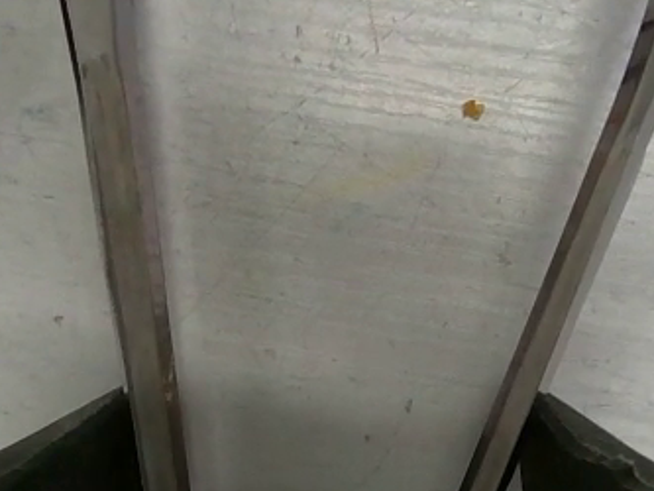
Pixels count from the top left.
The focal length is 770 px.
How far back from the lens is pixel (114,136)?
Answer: 15.0 cm
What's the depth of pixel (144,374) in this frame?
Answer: 15.3 cm
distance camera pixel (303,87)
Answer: 14.6 cm
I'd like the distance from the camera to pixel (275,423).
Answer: 15.2 cm
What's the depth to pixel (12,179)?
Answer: 15.2 cm
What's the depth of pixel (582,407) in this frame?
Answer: 14.6 cm
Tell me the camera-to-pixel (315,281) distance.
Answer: 14.9 cm
